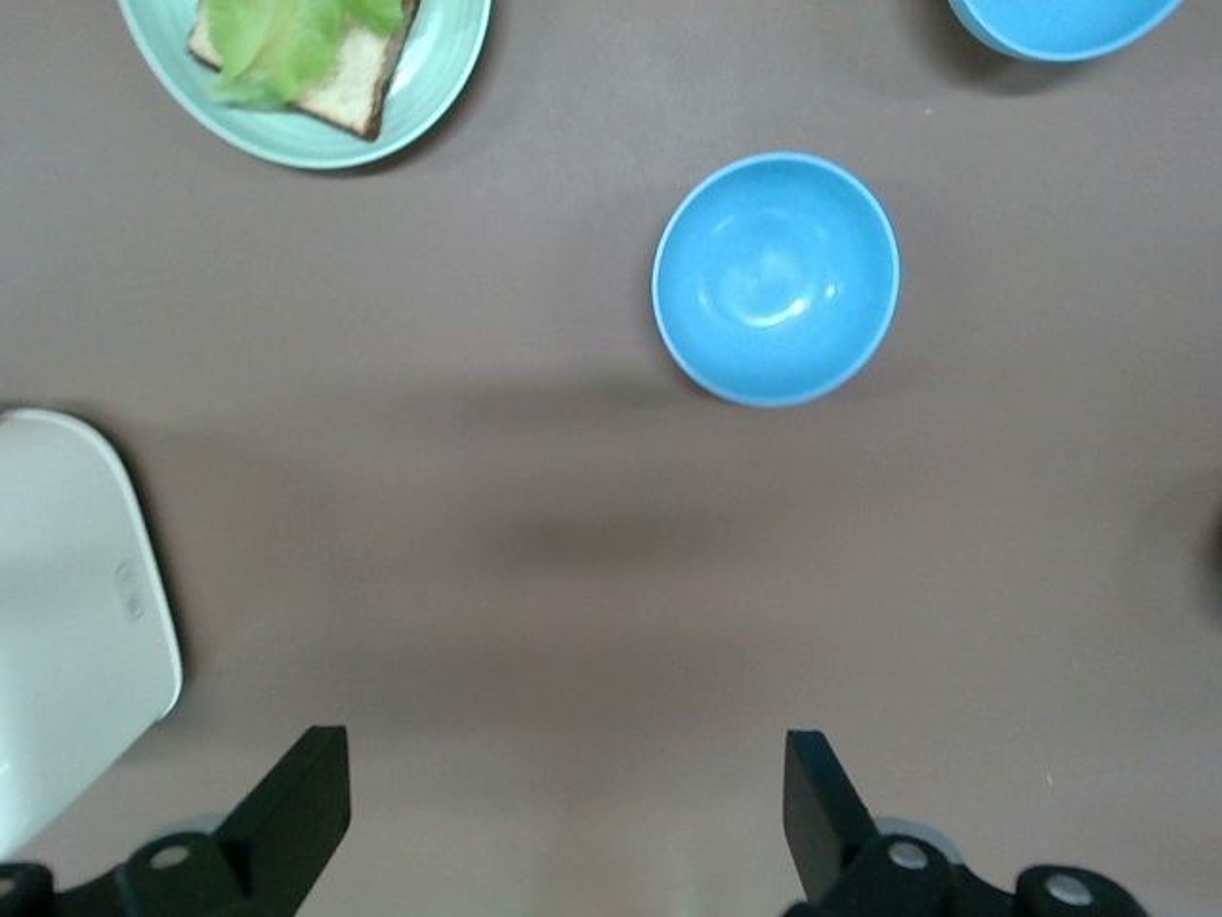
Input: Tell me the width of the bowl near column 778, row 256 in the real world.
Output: roughly 133 millimetres
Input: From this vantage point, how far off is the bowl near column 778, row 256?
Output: roughly 435 millimetres
